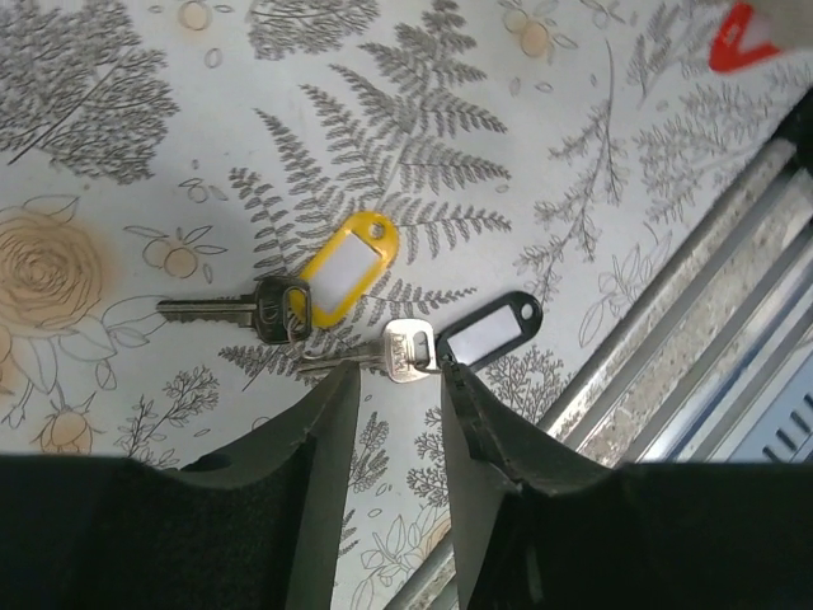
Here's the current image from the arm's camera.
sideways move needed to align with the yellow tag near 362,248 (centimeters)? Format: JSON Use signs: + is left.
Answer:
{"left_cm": 1.3}
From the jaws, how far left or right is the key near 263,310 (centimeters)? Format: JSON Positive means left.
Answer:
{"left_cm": 4.8}
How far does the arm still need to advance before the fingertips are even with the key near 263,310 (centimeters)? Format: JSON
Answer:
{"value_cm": 3.1}
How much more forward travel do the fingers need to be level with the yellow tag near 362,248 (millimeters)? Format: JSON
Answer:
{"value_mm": 53}
